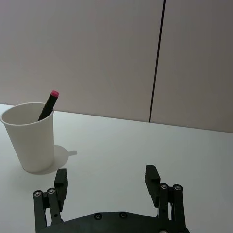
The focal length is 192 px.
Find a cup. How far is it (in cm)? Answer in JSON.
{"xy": [35, 143], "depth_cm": 31.4}
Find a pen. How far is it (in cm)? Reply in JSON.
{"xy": [48, 107], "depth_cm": 32.5}
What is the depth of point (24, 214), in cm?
28.0
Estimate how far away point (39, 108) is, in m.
0.358
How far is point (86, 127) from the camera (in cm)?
48.9
